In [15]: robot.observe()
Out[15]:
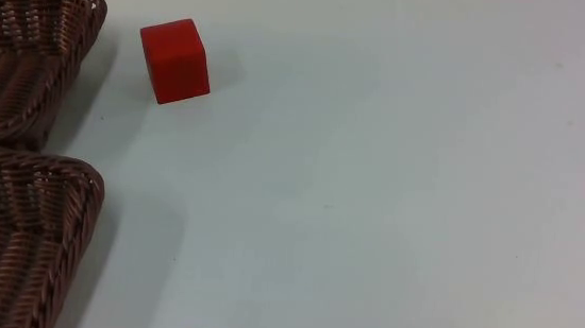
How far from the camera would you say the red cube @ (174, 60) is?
The estimated depth of the red cube @ (174, 60) from the camera is 55.0 centimetres.

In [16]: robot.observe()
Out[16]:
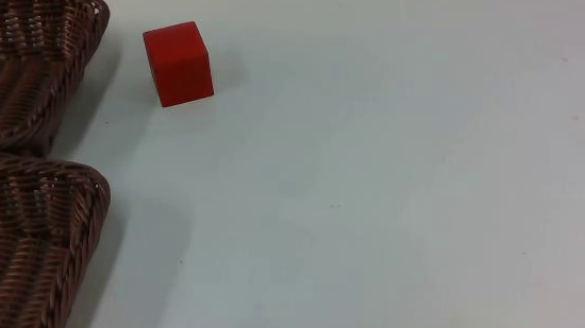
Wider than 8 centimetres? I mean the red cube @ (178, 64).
no

